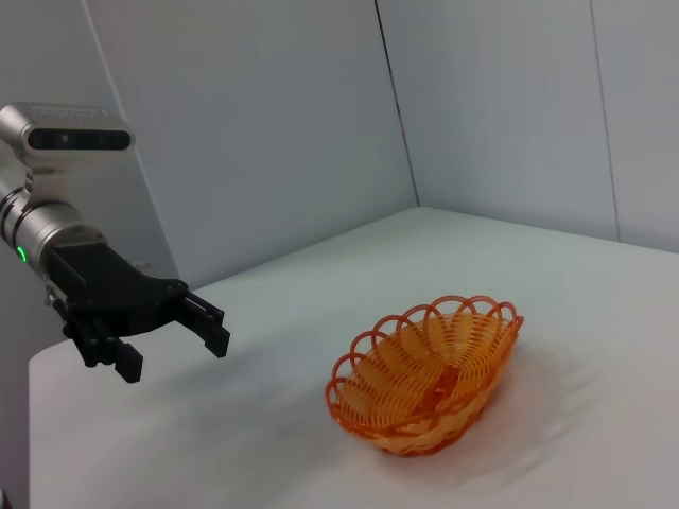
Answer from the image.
How far does the surface at (x=653, y=185) lie from the point of view of this shot? Answer in a sentence.
Its depth is about 0.628 m.
In terms of distance from the camera, does the surface at (x=174, y=48) exceed the surface at (x=102, y=171)?
no
Need to know if the surface at (x=243, y=451) is further from the camera than the surface at (x=564, y=461).
yes
Range to the surface at (x=370, y=284)? Tell me briefly.
Depth: 0.743 m.
